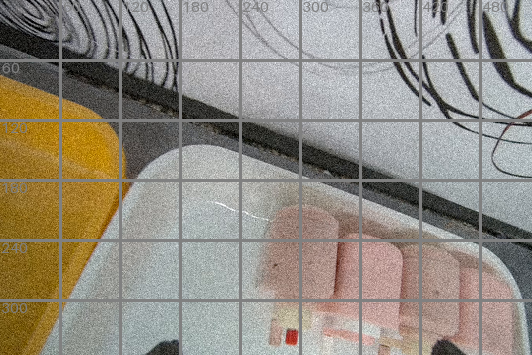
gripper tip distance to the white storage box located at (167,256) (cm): 17.9
